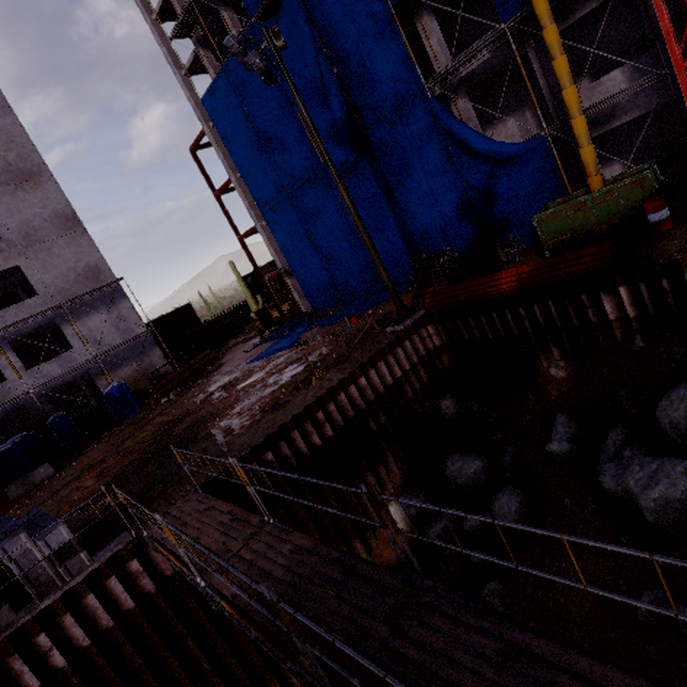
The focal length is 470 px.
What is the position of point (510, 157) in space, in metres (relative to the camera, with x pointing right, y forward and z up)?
(6.59, 17.79, 7.32)

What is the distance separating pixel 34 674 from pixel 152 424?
15.4m

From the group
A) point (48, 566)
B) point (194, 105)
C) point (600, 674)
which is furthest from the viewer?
point (194, 105)

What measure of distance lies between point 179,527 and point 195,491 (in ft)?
5.47

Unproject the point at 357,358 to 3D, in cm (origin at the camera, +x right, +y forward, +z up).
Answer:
(54, 1672, -52)

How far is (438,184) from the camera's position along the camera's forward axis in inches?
829

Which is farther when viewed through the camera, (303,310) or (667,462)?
(303,310)

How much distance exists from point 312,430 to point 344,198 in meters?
8.47

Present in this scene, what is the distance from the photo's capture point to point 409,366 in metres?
16.8

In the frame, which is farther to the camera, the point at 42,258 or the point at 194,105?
the point at 194,105

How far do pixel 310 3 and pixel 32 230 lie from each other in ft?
75.3

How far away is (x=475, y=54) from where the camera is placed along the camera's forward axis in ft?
59.6

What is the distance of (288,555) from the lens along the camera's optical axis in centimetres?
742

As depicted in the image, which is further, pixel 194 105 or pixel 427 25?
pixel 194 105

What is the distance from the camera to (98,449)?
83.4 ft

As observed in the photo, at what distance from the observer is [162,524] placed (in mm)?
7728

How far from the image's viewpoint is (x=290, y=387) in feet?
56.9

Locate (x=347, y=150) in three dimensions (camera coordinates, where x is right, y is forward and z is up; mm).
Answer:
(240, 23302, 9802)

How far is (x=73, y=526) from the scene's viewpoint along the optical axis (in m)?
14.4

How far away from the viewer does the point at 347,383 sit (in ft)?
49.9

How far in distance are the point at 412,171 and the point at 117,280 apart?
21733 millimetres

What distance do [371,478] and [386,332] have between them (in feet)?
18.3

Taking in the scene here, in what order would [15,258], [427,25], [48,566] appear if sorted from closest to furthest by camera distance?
[48,566], [427,25], [15,258]
